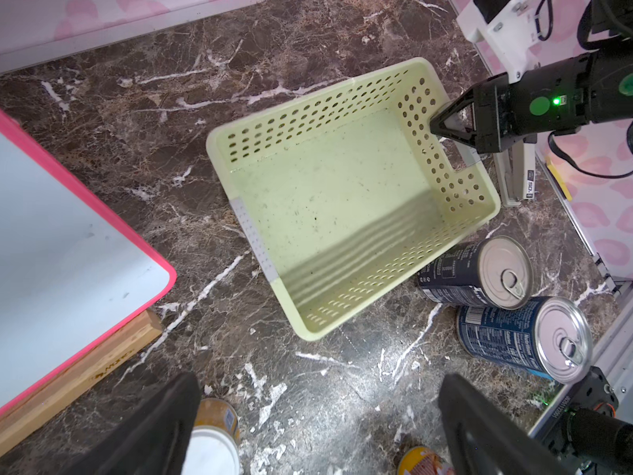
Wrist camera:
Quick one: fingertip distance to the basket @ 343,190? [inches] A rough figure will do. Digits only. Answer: 11
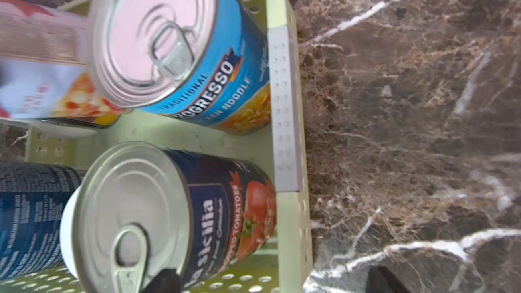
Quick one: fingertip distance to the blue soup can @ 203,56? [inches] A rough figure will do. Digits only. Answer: 4
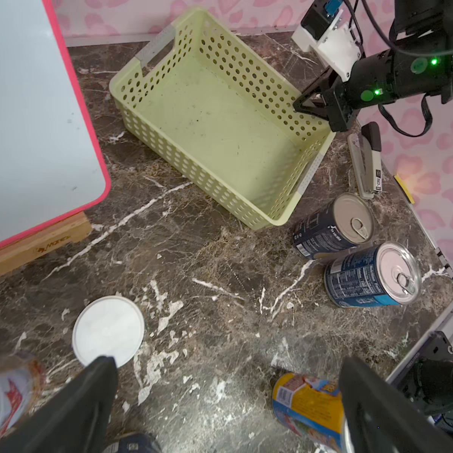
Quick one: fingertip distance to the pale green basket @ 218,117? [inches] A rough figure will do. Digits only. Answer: 17
